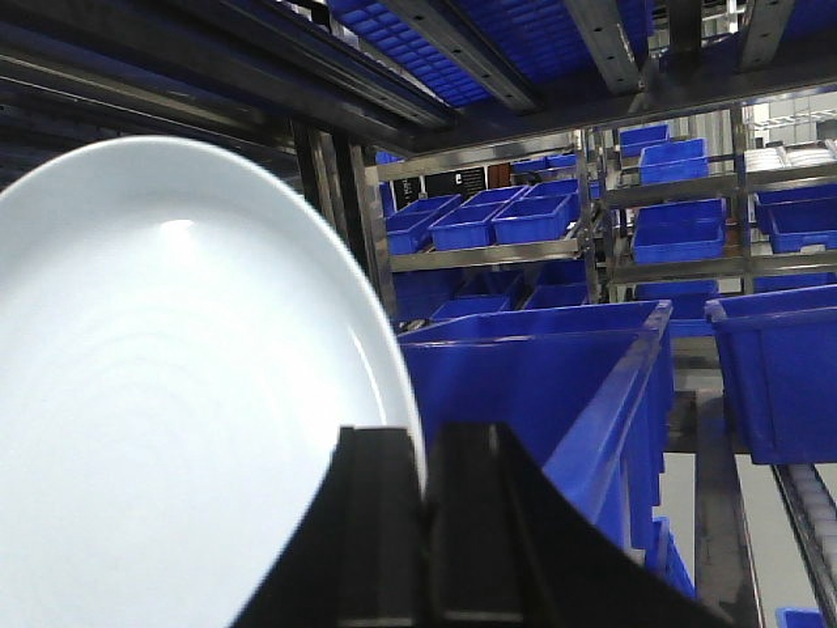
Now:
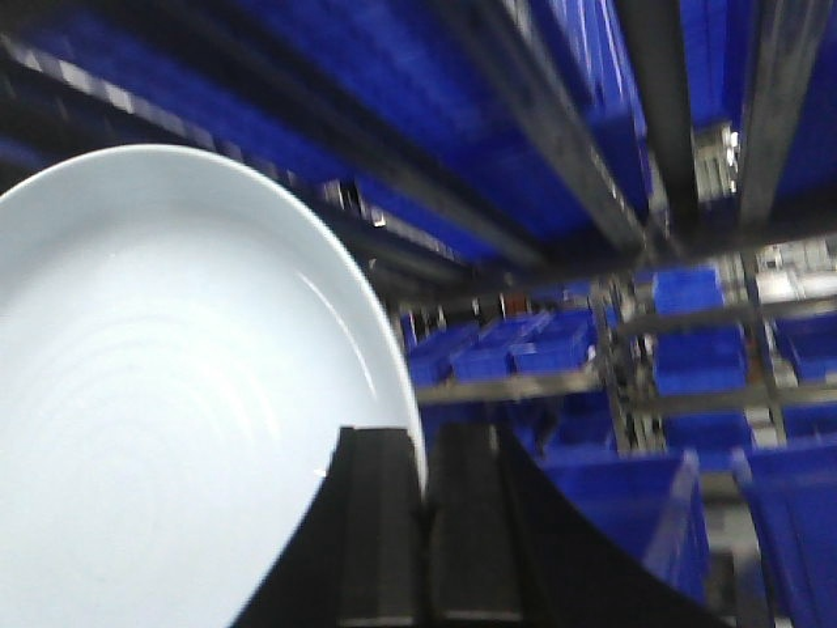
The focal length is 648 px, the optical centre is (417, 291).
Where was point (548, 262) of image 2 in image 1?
[537, 106]
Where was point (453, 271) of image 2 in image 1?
[433, 113]
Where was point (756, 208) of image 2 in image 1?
[761, 49]
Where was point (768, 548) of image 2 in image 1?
[734, 386]
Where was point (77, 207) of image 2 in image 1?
out of view
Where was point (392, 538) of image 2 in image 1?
on the gripper
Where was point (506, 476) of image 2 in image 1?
on the gripper
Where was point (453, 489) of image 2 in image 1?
on the gripper
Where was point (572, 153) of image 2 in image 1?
out of view
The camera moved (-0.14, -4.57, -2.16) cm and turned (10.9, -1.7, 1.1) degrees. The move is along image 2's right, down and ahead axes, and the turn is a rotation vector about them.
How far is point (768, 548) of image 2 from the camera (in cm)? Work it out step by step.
In image 1: (734, 386)
Lens distortion: small
Corrected for the turn = (734, 386) rotated by (-10.9, 1.7, -1.1) degrees = (777, 513)
Shift in y = 513 − 548 = -35 px
Pixels from centre = 513 − 291 = 222 px
Depth = (focal length × move down − pixels from centre × move ahead) / shift = (648 × (-4.57) − 222 × (-2.16)) / (-35) = (-2961.36 − (-479.52)) / (-35) = -2481.84 / (-35) = 70.9 cm
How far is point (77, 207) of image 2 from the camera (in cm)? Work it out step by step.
In image 1: out of view, so can't triangulate
Depth by eye ≈ 19.1 cm
